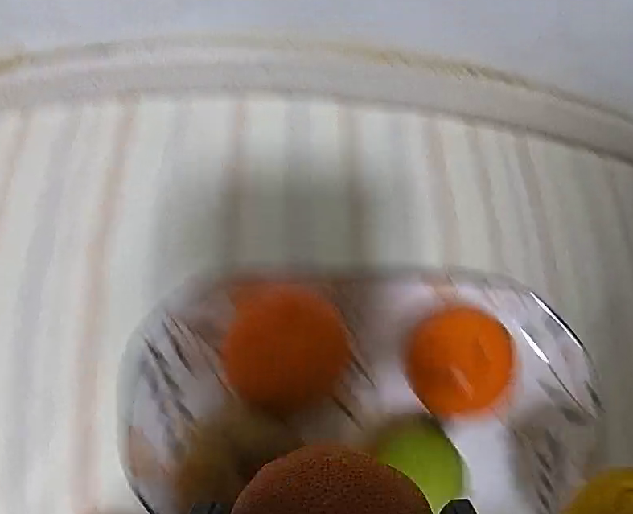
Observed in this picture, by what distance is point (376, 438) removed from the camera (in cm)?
26.3

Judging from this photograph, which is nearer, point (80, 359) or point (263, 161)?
point (80, 359)

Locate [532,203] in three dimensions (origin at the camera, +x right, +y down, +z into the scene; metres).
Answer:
(0.170, -0.049, 0.369)

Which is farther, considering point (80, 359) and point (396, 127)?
point (396, 127)

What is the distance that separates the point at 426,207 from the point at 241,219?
0.13m

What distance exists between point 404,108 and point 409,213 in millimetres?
100

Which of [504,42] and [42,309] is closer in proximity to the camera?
[42,309]

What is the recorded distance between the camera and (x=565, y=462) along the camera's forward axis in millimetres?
259

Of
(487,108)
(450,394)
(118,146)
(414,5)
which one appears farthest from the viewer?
(487,108)

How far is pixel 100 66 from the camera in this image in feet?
1.04

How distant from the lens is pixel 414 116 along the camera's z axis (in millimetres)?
385

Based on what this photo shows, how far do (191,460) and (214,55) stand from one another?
0.27m

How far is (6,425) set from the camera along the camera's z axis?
0.787ft

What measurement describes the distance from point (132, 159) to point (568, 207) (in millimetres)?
340

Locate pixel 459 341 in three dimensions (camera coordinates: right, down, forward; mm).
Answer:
(74, 42, 245)

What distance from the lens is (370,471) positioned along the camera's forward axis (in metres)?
0.10

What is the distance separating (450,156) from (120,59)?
256 mm

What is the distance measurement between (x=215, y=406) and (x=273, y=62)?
23.6cm

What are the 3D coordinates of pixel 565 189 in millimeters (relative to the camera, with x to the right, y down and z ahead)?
(209, -68, 385)

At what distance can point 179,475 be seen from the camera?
0.627 ft

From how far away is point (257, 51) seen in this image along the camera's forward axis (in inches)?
13.09

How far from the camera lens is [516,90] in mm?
362

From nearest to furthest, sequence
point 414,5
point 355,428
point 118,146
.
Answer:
point 355,428 < point 414,5 < point 118,146
